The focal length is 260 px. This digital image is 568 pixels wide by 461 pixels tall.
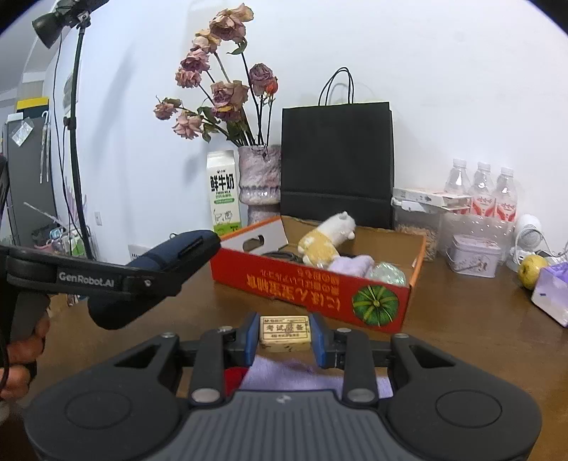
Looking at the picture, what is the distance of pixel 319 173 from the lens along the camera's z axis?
0.549 meters

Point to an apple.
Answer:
(531, 271)

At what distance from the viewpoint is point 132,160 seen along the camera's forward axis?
1.009 metres

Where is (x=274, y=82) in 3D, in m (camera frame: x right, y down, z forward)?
(-0.020, -0.326, 0.417)

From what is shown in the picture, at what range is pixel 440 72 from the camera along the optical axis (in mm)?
421

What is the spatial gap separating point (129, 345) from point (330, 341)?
0.992 ft

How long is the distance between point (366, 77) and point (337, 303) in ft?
1.788

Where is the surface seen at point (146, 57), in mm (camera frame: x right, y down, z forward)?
(-601, -862, 782)

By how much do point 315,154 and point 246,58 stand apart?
0.424 metres

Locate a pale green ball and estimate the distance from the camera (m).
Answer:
[387, 273], 0.332 m

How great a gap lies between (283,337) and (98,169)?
5.271ft

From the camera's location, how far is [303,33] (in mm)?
525

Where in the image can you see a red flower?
(234, 378)

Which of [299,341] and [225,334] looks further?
[299,341]

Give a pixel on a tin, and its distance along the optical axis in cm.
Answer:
(474,255), 41.9 cm

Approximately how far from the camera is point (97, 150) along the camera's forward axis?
1.143 m

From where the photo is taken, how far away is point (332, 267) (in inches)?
15.01

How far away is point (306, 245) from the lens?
0.475 metres

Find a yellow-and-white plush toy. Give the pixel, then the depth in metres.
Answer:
(325, 243), 0.456 metres

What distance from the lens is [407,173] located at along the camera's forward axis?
557 millimetres

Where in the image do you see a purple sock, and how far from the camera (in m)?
(284, 376), 0.227 m

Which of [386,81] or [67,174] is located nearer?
[386,81]
